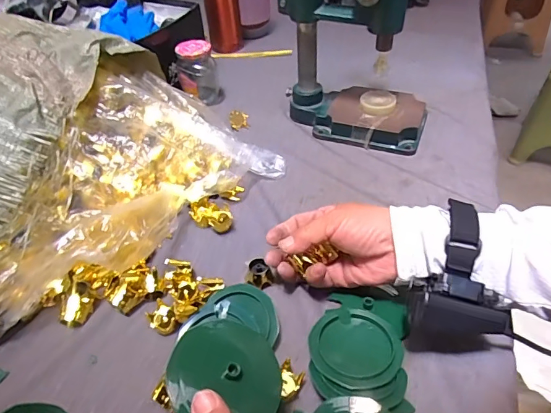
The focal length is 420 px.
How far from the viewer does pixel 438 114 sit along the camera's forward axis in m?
0.670

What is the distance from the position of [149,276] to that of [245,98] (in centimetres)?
41.2

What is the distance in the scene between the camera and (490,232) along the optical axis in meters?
0.344

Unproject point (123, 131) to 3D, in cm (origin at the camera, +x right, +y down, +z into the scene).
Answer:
(-19.2, -9.4, 53.2)

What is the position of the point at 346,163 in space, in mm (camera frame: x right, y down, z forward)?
(98, -59, 584)

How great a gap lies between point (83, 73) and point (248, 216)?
0.277 meters

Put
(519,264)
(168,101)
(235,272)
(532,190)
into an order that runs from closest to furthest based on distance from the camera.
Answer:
(519,264)
(235,272)
(168,101)
(532,190)

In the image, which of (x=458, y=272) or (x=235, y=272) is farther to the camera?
(x=235, y=272)

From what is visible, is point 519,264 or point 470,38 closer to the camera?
point 519,264

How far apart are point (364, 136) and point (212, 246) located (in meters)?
0.275

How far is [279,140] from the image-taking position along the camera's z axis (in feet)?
2.074

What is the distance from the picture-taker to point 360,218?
1.224 feet

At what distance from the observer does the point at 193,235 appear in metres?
0.494

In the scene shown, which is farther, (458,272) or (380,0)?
(380,0)

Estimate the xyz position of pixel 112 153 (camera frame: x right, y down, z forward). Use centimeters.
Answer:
(-19.9, -6.5, 51.6)

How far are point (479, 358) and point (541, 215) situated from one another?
130 mm

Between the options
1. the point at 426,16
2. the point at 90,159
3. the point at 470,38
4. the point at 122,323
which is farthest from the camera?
the point at 426,16

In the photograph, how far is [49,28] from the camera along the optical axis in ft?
1.904

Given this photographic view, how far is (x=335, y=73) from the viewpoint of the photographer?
841 millimetres

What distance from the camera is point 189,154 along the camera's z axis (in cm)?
54.7

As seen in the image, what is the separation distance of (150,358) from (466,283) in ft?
0.920

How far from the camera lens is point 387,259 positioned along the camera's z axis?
368 mm

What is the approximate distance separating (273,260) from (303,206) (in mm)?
136
